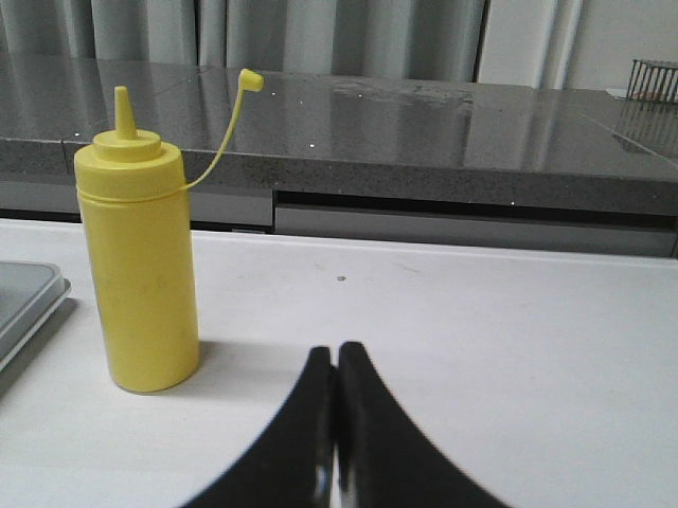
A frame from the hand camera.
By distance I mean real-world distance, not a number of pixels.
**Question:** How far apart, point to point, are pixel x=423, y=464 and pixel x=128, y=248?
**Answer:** 27.6 cm

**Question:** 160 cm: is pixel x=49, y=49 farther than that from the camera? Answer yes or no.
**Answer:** no

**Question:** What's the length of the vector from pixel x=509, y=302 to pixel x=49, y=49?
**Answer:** 113.1 cm

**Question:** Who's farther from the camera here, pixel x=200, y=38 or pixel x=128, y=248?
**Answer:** pixel x=200, y=38

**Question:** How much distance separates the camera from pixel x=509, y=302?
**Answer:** 49.2 cm

